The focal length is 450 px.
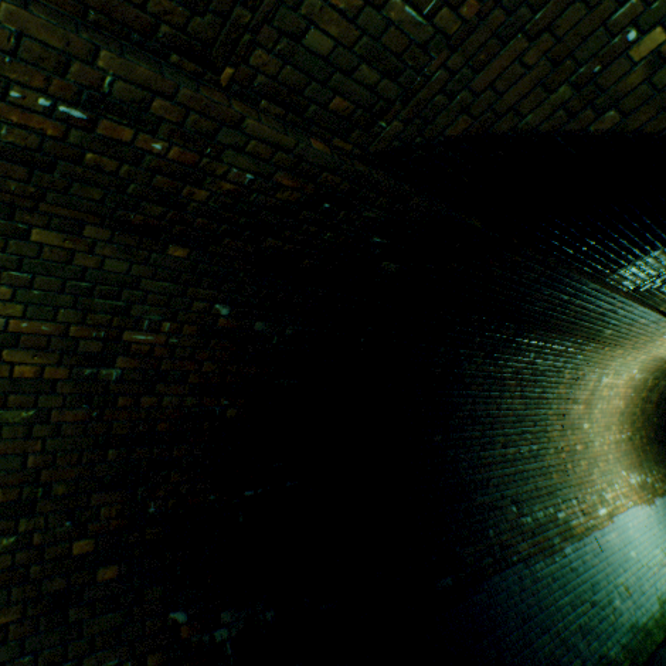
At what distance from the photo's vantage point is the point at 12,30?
1366 mm

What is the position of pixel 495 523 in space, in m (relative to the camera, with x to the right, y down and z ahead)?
(2.06, 2.45, 6.22)

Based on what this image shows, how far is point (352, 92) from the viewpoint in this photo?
215cm

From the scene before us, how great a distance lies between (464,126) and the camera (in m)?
2.45

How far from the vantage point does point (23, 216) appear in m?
2.07

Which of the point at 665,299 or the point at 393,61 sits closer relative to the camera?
the point at 393,61

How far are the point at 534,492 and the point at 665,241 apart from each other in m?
4.38

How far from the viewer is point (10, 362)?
2427 mm

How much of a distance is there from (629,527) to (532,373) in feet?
14.3

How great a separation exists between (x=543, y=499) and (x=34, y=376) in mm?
7255

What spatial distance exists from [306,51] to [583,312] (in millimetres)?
5123

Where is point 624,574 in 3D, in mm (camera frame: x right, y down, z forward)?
(4614, 3848, 7933)

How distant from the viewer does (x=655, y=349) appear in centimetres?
909

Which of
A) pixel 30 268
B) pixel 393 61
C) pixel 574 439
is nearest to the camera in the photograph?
pixel 393 61

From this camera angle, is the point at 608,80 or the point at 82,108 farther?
the point at 608,80

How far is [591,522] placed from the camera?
812cm

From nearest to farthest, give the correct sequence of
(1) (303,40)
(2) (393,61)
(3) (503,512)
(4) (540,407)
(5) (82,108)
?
(5) (82,108)
(1) (303,40)
(2) (393,61)
(3) (503,512)
(4) (540,407)

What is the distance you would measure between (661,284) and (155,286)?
6.07 metres

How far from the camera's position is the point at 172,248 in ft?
8.58

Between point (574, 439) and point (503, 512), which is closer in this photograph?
point (503, 512)

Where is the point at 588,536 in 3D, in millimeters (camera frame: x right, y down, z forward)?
(4026, 3218, 7810)

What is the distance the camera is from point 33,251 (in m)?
2.21

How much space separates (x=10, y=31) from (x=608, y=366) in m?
9.86
